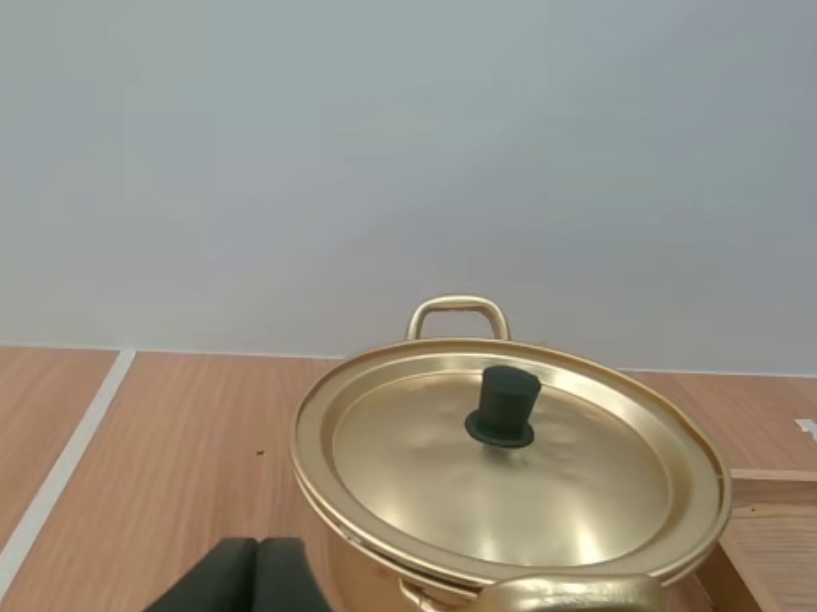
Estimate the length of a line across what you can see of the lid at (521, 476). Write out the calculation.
Physical size ≈ 16.7 cm
Opposite edges: (330, 373), (692, 569)
Size in the image = √((692 - 330)² + (569 - 373)²) = 412 px
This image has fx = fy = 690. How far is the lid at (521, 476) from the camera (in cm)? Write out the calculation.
Distance = focal length · physical size / size in the image = 690 · 16.7 / 412 = 28.0 cm
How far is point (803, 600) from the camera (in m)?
0.289
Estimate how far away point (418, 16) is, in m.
0.369
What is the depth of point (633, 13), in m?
0.366
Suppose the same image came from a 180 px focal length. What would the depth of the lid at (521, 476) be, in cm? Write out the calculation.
Distance = focal length · physical size / size in the image = 180 · 16.7 / 412 = 7.3 cm
